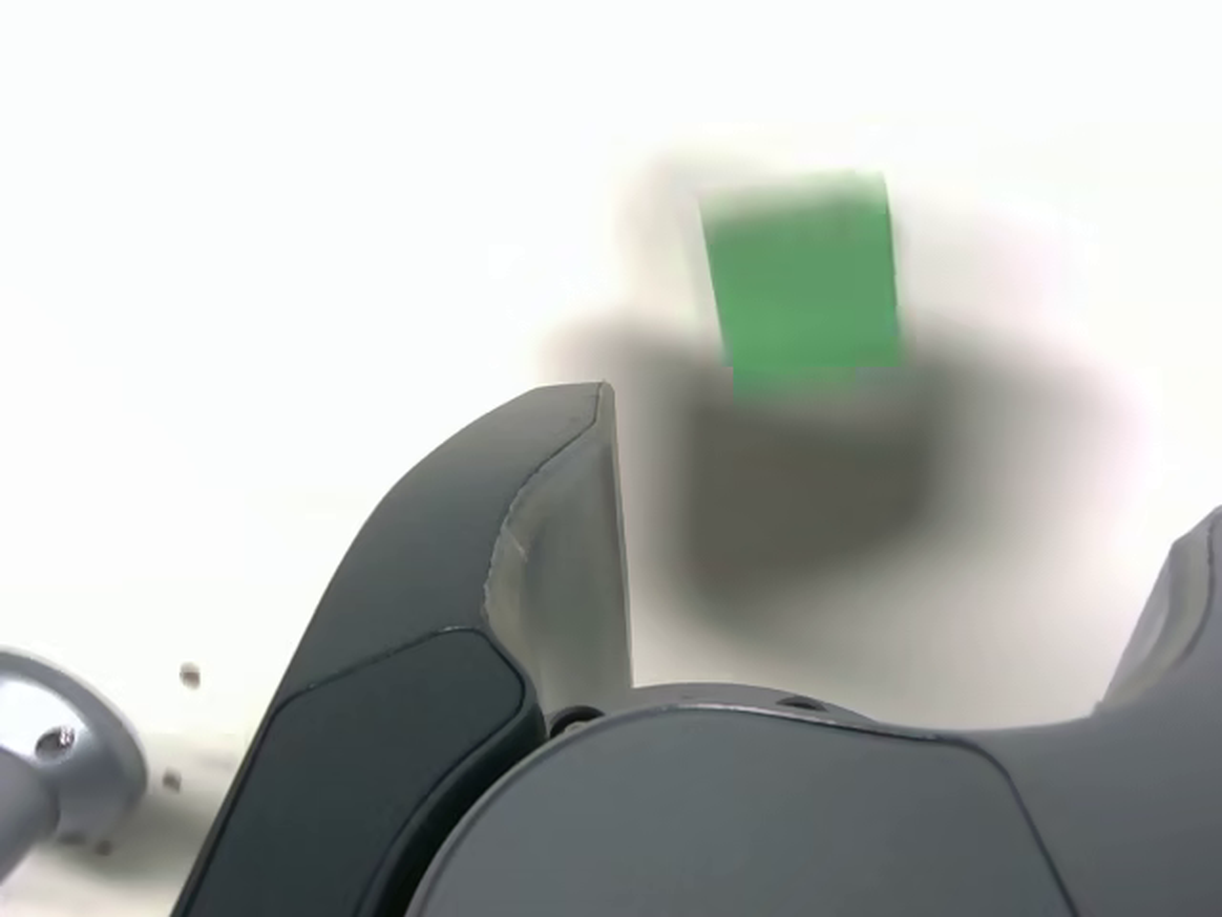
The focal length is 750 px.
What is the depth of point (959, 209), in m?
0.19
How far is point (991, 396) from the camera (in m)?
0.21
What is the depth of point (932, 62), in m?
0.18
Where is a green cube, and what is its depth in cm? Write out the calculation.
Position in the image: (802, 277)
Endpoints: (715, 297), (894, 267)
Apparent size = √((894 − 715)² + (297 − 267)²) = 181 px
True size ≈ 4.0 cm
Depth = focal length × true size ÷ apparent size = 750 × 4.0 ÷ 181 = 16.6 cm
